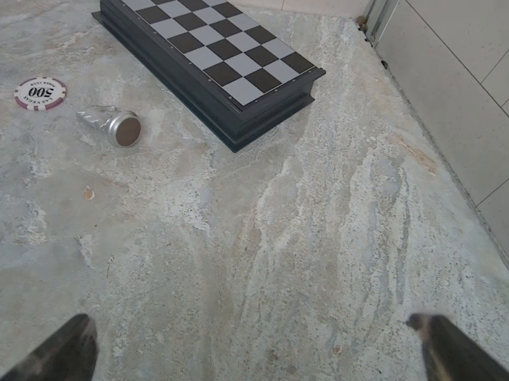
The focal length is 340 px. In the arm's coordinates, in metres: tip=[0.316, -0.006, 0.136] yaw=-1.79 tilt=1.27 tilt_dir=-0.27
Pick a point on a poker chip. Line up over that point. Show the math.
Poker chip: at (40, 94)
Going straight down, the gripper lands: below the picture
Gap right in the picture ≈ -0.171 m
Gap up in the picture ≈ 0.214 m
Picture right, in the arm's axes = (cos(yaw), sin(yaw)) = (cos(-1.79), sin(-1.79)) = (-0.217, -0.976)
Picture up, in the arm's axes = (-sin(yaw), cos(yaw)) = (0.976, -0.217)
Move = gap right × picture right + gap up × picture up = -0.171 × (-0.217, -0.976) + 0.214 × (0.976, -0.217) = (0.246, 0.120) m
New position = tip + move = (0.316, -0.006) + (0.246, 0.120) = (0.562, 0.114) m
Distance to move = √(0.246² + 0.120²) = 0.274 m
Lined up to begin with (within 0.02 m)? 0.274 ≥ 0.02, so no
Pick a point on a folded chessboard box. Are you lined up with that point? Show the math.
Folded chessboard box: at (205, 48)
Going straight down, the gripper lands: below the picture
Gap right in the picture ≈ -0.032 m
Gap up in the picture ≈ 0.271 m
Picture right, in the arm's axes = (cos(yaw), sin(yaw)) = (cos(-1.79), sin(-1.79)) = (-0.217, -0.976)
Picture up, in the arm's axes = (-sin(yaw), cos(yaw)) = (0.976, -0.217)
Move = gap right × picture right + gap up × picture up = -0.032 × (-0.217, -0.976) + 0.271 × (0.976, -0.217) = (0.271, -0.028) m
New position = tip + move = (0.316, -0.006) + (0.271, -0.028) = (0.587, -0.034) m
Distance to move = √(0.271² + (-0.028)²) = 0.272 m
Lined up (within 0.02 m)? 0.272 ≥ 0.02, so no
